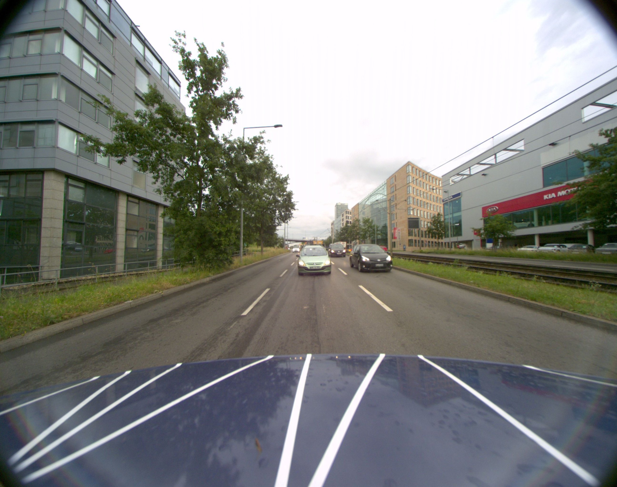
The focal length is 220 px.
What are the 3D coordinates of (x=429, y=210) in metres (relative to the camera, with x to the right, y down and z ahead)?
(42.51, -12.48, 77.04)

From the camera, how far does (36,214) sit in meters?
15.2

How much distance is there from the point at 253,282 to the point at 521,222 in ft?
198

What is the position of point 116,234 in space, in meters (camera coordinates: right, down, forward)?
(-17.78, -1.09, 19.90)

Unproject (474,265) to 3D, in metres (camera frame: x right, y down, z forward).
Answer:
(11.54, 1.40, 15.19)

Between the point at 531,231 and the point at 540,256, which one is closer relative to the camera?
the point at 540,256

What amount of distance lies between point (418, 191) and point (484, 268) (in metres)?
66.9

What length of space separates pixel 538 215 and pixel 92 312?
199 feet

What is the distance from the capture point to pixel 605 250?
22.2 meters

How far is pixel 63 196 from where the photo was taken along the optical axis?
15694 mm

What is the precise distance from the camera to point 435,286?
8.03 metres

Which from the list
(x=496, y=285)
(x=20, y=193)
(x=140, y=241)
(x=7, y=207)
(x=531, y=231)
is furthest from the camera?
(x=531, y=231)

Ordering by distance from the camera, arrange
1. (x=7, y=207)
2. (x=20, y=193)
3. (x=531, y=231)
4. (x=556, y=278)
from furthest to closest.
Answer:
(x=531, y=231), (x=20, y=193), (x=7, y=207), (x=556, y=278)

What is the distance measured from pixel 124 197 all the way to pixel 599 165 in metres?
40.9

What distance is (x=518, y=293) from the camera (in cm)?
619

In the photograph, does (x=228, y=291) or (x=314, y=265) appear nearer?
(x=228, y=291)

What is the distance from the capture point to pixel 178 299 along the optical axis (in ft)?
23.3

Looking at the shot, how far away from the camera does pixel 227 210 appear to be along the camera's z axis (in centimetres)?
1466

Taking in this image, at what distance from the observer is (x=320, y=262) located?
10.9 m

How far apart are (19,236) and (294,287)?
86.5 feet

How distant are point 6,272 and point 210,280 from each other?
17308mm

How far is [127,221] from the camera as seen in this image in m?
21.1

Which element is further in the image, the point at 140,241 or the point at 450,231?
the point at 450,231
